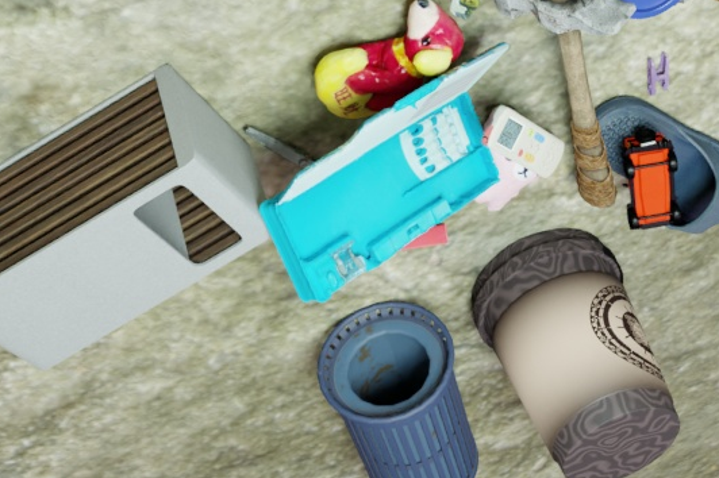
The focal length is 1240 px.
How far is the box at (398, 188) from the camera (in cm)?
103.2
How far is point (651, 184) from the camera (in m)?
1.17
